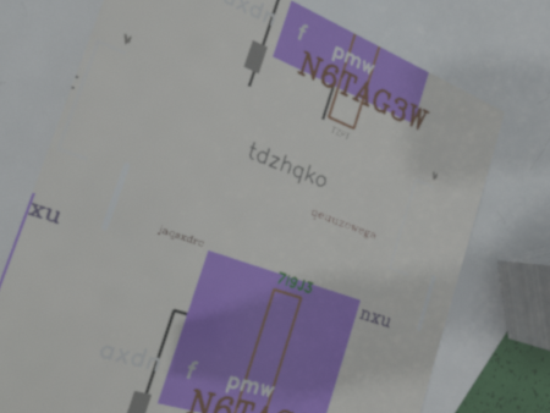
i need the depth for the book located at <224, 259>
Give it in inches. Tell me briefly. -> Seen from the camera, the book located at <224, 259> lies at a depth of 5.1in.
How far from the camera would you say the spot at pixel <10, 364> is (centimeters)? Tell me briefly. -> From where the picture was taken, the spot at pixel <10, 364> is about 10.8cm away.
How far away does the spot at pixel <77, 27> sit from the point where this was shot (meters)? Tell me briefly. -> The z-distance from the camera to the spot at pixel <77, 27> is 0.143m.
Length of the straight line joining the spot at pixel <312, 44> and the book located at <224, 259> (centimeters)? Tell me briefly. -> Between the spot at pixel <312, 44> and the book located at <224, 259>, the distance is 7.6cm.
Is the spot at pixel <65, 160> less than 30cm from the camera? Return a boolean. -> true
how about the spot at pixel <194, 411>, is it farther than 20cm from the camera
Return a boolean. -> false
